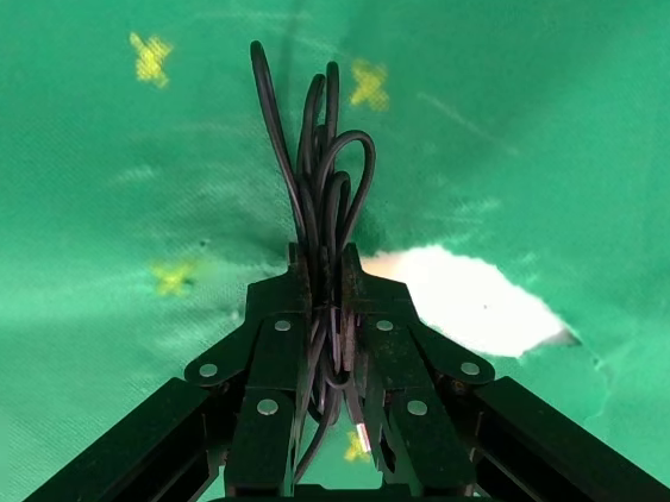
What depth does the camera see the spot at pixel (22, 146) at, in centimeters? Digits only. 14.9
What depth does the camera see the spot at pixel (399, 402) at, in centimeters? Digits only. 9.1
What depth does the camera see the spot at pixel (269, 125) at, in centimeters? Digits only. 15.2
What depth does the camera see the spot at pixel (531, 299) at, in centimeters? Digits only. 18.2
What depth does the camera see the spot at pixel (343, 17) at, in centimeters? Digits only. 15.4
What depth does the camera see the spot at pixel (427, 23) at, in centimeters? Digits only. 15.8
